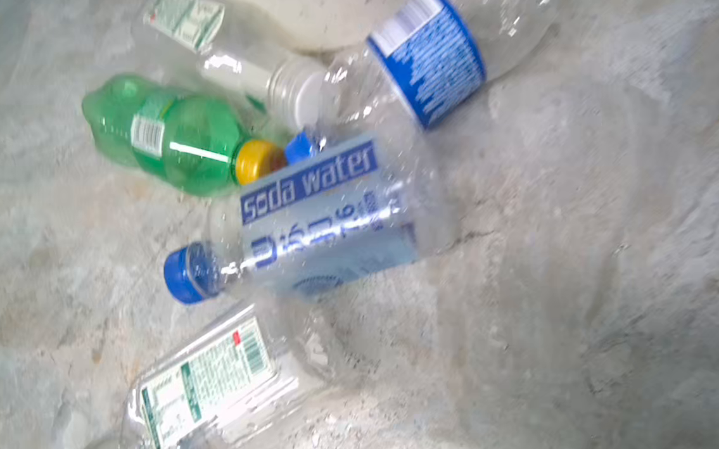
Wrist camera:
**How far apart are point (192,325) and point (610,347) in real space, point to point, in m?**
0.239m

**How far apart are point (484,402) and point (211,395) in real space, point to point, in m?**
0.126m

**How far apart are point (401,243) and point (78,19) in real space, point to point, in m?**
0.463m

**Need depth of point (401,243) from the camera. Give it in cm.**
19.9cm

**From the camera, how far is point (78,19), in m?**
0.464m

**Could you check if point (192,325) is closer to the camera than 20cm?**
no

